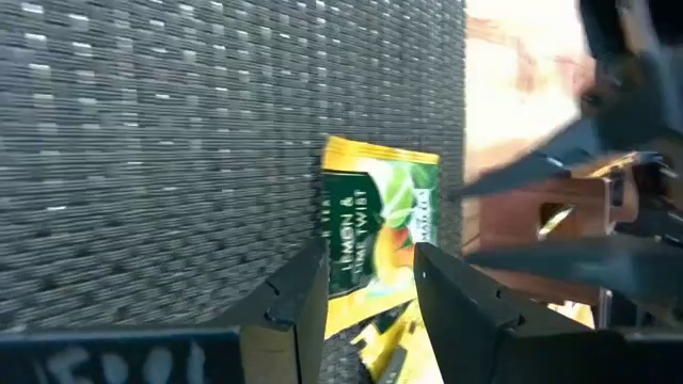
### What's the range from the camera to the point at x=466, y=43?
7.9 in

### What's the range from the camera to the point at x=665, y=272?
4.7 in

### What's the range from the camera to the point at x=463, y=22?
7.7 in

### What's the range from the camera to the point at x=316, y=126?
4.8 in

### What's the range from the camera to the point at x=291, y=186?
4.6 in

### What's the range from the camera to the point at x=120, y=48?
3.1 in

